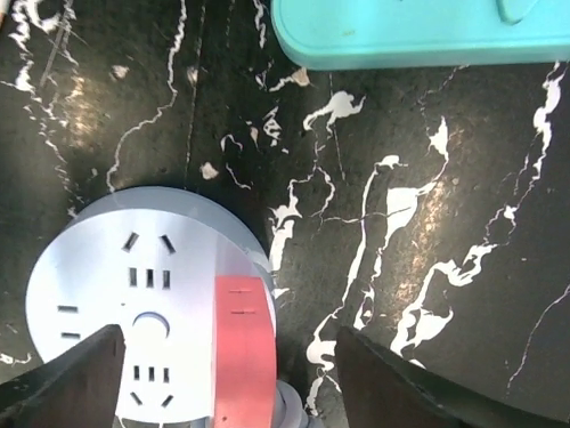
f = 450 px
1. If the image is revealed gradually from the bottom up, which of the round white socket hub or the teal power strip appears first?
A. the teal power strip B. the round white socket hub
B.
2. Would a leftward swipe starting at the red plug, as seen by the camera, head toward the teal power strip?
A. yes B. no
B.
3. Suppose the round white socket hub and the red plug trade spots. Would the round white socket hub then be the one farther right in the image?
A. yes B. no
A.
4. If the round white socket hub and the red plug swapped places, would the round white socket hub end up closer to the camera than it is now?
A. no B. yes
B.
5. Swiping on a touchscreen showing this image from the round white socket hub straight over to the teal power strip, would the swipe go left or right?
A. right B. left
A.
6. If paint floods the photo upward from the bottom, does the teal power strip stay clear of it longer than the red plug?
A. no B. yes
B.
